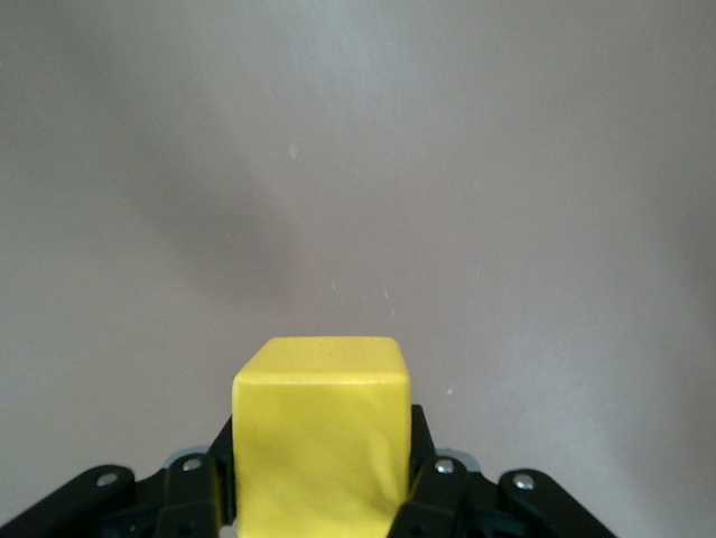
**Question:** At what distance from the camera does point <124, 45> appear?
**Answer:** 27.4 cm

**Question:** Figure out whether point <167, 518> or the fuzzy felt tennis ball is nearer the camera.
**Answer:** I don't see a fuzzy felt tennis ball.

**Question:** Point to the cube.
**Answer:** <319, 437>

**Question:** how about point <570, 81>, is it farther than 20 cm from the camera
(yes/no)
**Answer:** yes

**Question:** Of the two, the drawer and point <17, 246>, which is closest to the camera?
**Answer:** The camera can't see the drawer from here.

